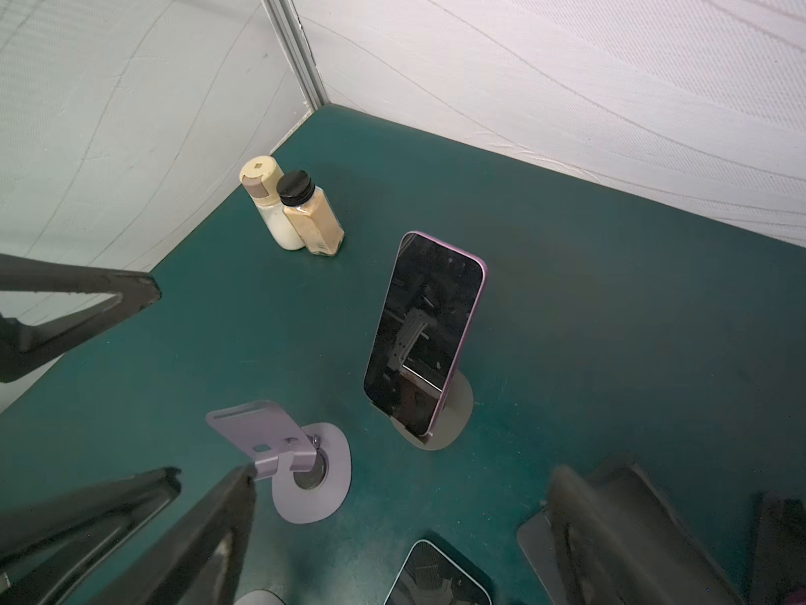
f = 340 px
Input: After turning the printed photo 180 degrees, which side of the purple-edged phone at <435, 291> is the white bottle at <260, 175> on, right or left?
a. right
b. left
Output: a
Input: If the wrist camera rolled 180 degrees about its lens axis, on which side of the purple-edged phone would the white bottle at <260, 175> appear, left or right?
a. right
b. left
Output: a
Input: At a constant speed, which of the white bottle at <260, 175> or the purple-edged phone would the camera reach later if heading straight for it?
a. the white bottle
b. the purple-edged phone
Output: a
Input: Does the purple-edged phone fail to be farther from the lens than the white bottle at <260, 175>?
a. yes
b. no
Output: a
